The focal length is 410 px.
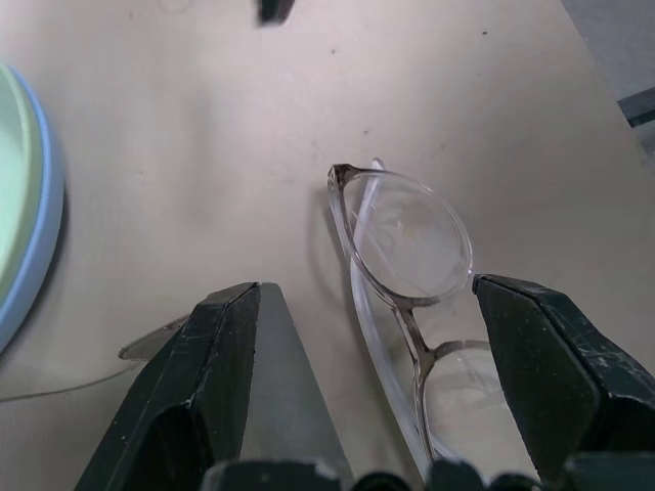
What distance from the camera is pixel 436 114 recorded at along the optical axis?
149 millimetres

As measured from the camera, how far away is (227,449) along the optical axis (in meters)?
0.071

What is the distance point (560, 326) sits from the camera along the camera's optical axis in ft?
0.230

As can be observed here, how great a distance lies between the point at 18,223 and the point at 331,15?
146mm

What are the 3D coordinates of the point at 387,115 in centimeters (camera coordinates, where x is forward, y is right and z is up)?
(15.2, 2.3, 5.0)

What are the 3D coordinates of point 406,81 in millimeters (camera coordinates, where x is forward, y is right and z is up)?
(155, 30, 64)

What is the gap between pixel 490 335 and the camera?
0.331 ft

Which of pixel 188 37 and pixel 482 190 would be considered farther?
pixel 188 37

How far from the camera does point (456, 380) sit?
0.124 metres

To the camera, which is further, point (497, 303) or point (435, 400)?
point (435, 400)

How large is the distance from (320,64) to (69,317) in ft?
0.460

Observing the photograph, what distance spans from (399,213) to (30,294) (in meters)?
0.141

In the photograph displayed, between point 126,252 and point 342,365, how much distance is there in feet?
0.308

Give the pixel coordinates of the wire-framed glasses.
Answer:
(410, 239)

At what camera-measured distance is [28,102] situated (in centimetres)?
15.8

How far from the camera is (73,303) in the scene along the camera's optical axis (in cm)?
15.4

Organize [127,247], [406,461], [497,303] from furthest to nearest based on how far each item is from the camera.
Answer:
[127,247] → [406,461] → [497,303]

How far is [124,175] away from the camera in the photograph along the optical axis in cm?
16.4

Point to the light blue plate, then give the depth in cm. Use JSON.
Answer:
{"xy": [41, 235], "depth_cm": 14.8}
